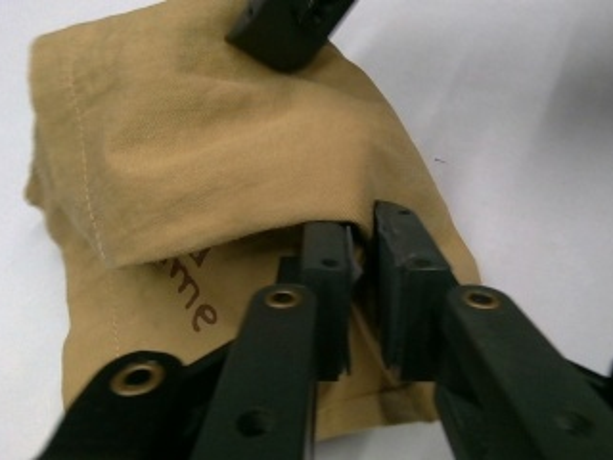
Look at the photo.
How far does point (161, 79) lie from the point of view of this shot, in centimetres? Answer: Approx. 10.4 centimetres
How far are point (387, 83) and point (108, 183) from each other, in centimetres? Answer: Approx. 16.0 centimetres
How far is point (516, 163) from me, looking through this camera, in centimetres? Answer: Approx. 17.5 centimetres
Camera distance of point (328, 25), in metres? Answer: Approx. 0.112 metres
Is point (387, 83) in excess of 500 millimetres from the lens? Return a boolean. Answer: False
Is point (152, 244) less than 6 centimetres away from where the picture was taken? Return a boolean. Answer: False
